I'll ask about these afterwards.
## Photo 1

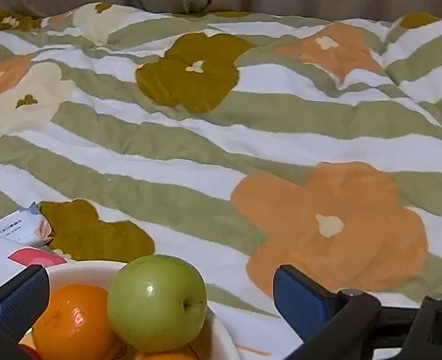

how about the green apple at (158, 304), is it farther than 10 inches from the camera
No

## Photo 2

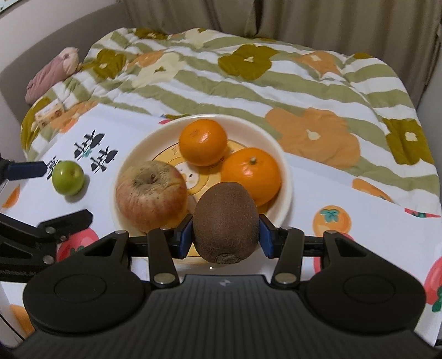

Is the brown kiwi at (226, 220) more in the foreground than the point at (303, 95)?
Yes

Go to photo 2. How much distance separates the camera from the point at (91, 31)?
37.3 inches

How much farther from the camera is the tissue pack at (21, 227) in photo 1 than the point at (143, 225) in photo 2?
15.4 inches

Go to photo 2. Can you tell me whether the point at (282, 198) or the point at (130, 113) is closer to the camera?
The point at (282, 198)

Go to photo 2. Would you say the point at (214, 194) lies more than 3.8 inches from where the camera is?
Yes

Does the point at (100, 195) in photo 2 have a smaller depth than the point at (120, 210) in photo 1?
Yes

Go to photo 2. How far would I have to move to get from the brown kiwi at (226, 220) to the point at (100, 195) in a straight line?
8.5 inches

